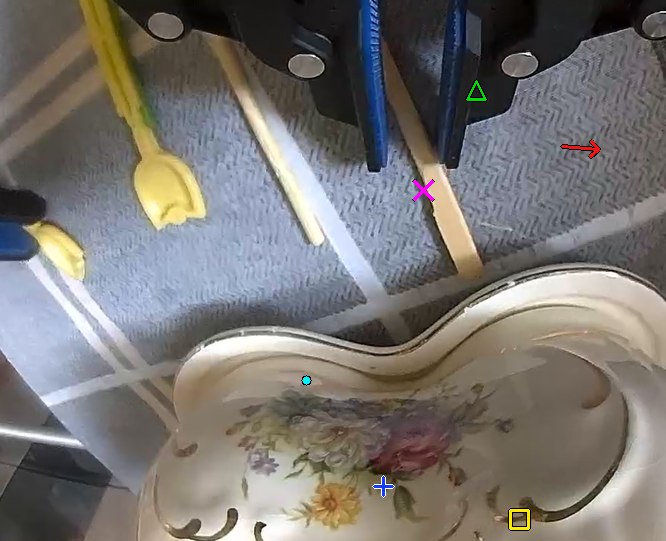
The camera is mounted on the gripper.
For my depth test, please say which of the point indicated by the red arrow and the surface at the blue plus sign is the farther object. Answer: point indicated by the red arrow
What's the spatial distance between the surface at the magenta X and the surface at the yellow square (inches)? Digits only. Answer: 3.7
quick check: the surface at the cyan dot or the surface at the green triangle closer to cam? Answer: surface at the green triangle
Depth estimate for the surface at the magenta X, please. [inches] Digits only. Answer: 5.2
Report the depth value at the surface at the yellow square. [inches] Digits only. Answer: 2.5
